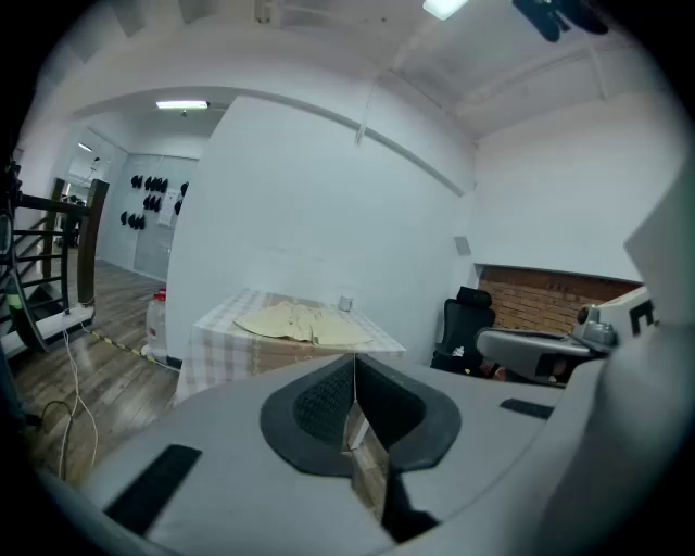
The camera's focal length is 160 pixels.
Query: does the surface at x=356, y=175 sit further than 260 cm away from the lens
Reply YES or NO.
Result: NO.
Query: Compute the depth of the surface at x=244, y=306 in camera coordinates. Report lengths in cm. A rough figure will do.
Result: 65 cm.
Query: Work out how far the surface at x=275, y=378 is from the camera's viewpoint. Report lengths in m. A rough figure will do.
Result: 0.07 m.
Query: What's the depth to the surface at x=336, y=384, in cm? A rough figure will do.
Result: 9 cm.
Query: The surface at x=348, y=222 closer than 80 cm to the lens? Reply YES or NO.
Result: NO.
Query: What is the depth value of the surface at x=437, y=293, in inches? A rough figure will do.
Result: 57 in.
